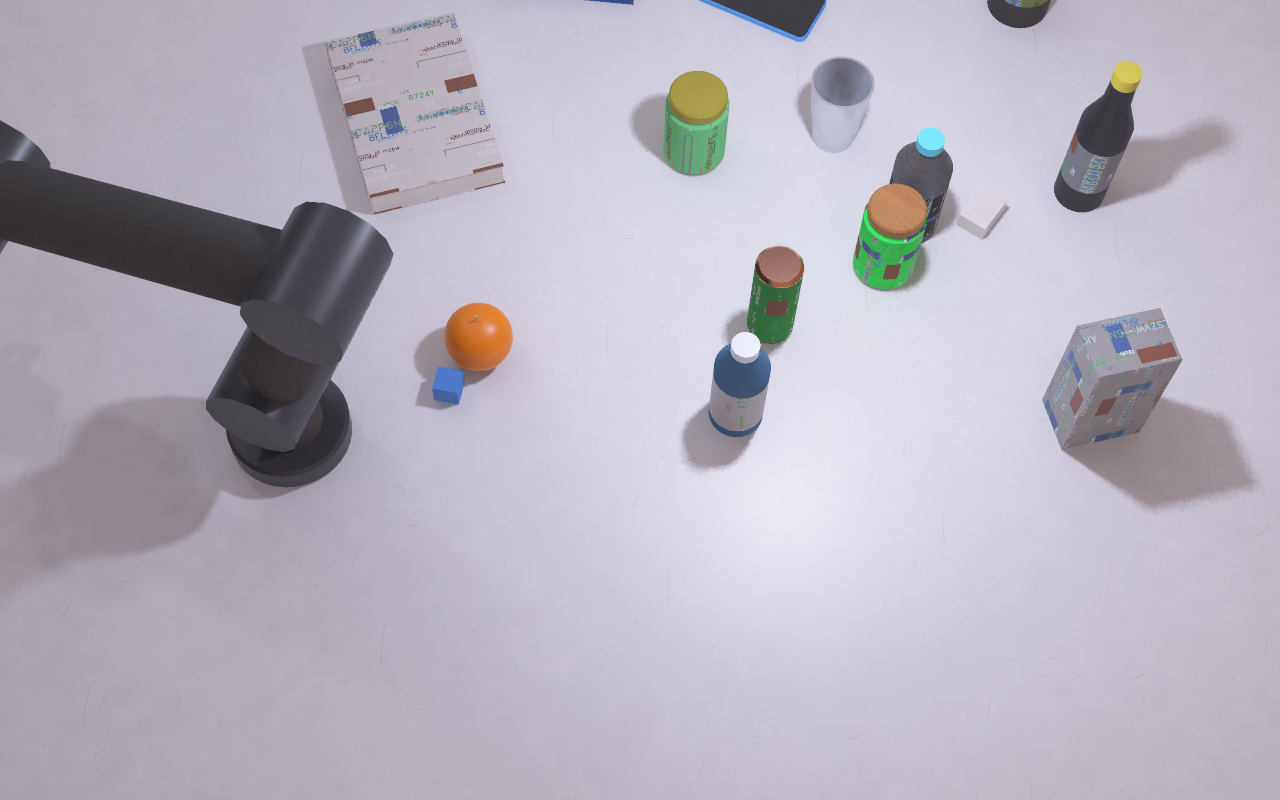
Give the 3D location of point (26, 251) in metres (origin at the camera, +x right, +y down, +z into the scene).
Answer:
(-0.707, -0.171, 2.128)

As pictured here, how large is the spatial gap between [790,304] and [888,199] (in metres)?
0.162

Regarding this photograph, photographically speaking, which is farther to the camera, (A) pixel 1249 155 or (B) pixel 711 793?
(A) pixel 1249 155

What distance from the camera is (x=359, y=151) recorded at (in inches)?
84.94

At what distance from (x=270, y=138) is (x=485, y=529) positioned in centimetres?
57.4

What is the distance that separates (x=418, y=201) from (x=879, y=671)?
76.5 cm

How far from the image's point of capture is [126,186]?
217.1cm

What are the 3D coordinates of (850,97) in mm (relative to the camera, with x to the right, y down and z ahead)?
(250, -359, 2193)

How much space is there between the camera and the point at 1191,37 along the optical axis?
230.3 cm

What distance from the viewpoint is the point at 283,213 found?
2.158 m

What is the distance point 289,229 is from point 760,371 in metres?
0.534

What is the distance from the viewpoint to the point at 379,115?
218.1 centimetres

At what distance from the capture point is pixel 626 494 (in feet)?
6.574

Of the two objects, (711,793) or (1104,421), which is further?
(1104,421)

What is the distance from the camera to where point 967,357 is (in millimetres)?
2089

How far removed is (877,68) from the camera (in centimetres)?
227.1

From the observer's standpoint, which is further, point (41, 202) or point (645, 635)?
point (645, 635)
